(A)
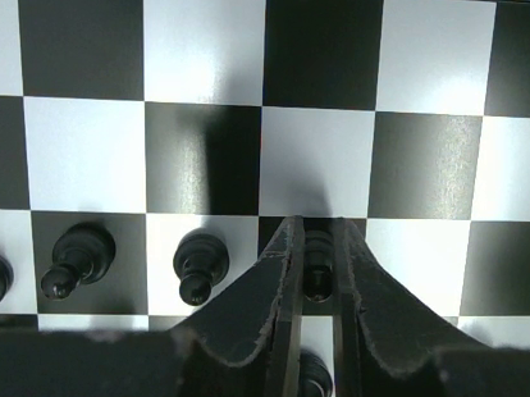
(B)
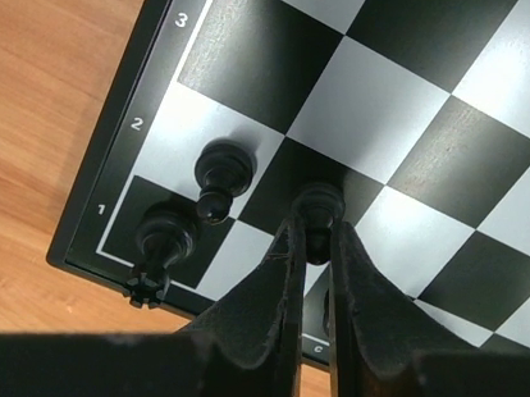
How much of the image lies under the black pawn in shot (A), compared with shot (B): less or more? Less.
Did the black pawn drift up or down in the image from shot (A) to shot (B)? Up.
